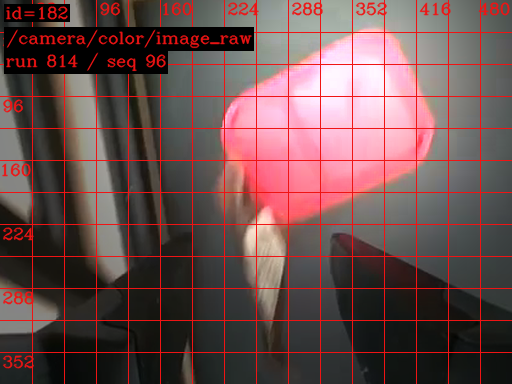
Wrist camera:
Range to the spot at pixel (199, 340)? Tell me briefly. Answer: 26.0 centimetres from the camera.
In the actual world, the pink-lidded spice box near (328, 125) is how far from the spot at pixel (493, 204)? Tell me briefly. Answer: Around 13.2 centimetres, point to point.
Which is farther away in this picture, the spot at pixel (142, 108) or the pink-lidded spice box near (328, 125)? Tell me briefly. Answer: The spot at pixel (142, 108) is further.
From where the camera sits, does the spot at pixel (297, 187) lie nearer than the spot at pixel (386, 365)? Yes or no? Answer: No.
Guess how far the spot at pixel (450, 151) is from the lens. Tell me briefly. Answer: Roughly 21.7 centimetres.
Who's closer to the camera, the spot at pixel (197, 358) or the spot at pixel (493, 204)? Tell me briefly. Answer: the spot at pixel (493, 204)
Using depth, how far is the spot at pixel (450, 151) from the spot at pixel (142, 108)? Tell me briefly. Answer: Roughly 17.1 centimetres in a straight line.
